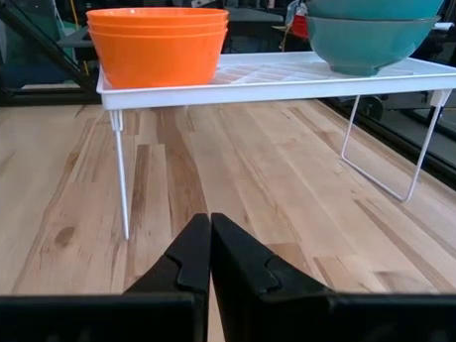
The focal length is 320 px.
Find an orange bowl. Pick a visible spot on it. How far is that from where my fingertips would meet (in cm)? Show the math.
Where the fingertips would meet: pixel (212, 227), depth ≈ 10.9 cm
Orange bowl: pixel (146, 61), depth ≈ 25.9 cm
Forward = object depth - fingertip depth = 25.9 - 10.9 = 15.0 cm
Right of the fingertips ≈ -3.9 cm
Down from the fingertips ≈ -10.8 cm
Straight-line distance = √(forward² + right² + down²) = √(15.0² + (-3.9)² + (-10.8)²) = 18.9 cm
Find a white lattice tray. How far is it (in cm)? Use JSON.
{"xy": [292, 82], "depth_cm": 27.2}
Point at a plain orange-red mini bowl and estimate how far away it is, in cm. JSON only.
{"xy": [157, 31], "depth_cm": 24.6}
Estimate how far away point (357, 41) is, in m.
0.28
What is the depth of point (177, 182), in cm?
42.5
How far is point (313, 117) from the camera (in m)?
0.64
